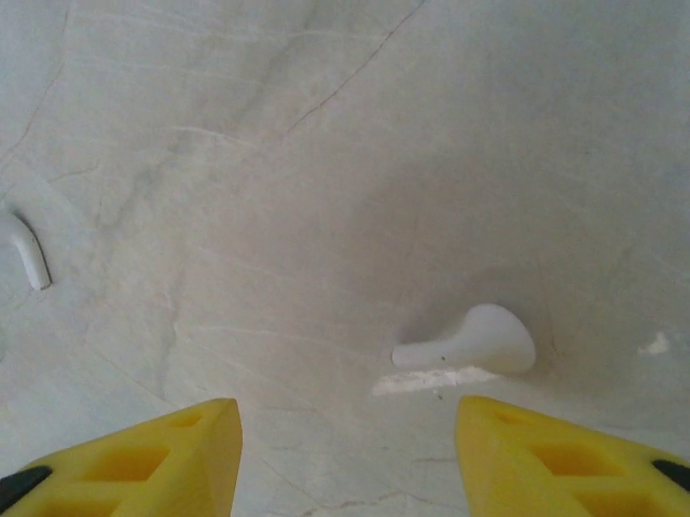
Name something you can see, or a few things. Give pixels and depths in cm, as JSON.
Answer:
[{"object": "table", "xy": [322, 130], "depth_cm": 9.4}]

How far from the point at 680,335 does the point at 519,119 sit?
0.052m

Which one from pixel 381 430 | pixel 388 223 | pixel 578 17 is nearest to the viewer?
pixel 578 17

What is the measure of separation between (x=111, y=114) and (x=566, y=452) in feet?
0.440

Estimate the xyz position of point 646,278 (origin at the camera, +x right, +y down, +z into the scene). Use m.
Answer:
(0.058, 0.003, 0.079)

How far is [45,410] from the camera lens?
217 millimetres

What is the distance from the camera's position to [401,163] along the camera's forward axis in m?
0.090

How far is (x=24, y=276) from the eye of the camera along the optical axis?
6.77 inches

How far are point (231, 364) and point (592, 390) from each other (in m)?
0.103

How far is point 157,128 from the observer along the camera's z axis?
113 millimetres

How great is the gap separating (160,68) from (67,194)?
0.063m

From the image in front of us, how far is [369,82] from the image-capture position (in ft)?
0.281

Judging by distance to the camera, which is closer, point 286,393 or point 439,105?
point 439,105

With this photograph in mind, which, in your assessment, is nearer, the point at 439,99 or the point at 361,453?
the point at 439,99

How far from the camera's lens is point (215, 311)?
0.434ft

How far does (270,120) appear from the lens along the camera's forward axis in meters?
0.098

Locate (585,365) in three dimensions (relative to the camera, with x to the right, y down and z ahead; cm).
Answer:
(5.3, 2.3, 9.0)

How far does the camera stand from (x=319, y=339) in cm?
11.9
